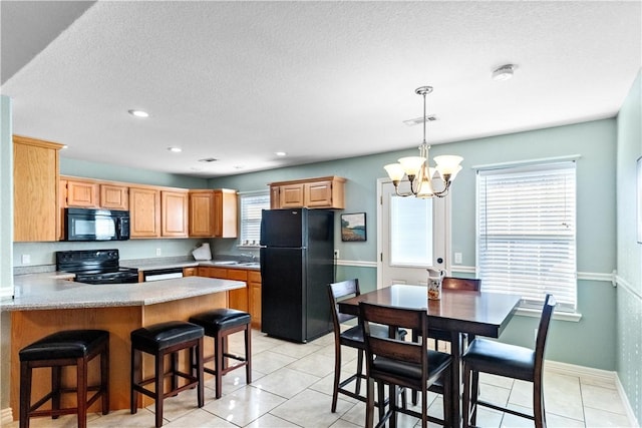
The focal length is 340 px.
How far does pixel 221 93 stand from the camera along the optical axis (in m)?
2.57

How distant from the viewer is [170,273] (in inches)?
204

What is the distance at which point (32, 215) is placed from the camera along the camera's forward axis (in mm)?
3381

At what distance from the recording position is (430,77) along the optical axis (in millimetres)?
2309

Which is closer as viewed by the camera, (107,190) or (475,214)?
(475,214)

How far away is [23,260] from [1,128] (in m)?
2.52

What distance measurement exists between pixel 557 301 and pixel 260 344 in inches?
130

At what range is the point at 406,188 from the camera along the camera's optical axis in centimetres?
432

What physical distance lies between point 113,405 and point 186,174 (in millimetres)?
4293

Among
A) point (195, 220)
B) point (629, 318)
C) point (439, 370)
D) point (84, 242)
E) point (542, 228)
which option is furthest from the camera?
point (195, 220)

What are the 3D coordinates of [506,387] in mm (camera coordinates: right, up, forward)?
(1664, -1560, 3059)

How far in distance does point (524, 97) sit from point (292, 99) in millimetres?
1821

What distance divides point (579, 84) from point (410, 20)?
5.31ft

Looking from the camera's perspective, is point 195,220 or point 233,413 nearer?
point 233,413

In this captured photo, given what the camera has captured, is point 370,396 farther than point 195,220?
No

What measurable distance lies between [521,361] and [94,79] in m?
3.30

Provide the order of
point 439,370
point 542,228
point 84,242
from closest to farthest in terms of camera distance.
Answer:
point 439,370, point 542,228, point 84,242

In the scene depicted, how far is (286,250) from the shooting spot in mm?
4375

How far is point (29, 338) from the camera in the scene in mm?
2570

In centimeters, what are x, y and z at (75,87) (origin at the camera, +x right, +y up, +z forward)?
(-174, 90, 242)

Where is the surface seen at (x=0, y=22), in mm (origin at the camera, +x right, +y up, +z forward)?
(-1627, 972, 1727)

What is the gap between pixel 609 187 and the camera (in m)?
3.15

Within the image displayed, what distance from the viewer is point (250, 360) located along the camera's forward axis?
10.3 feet
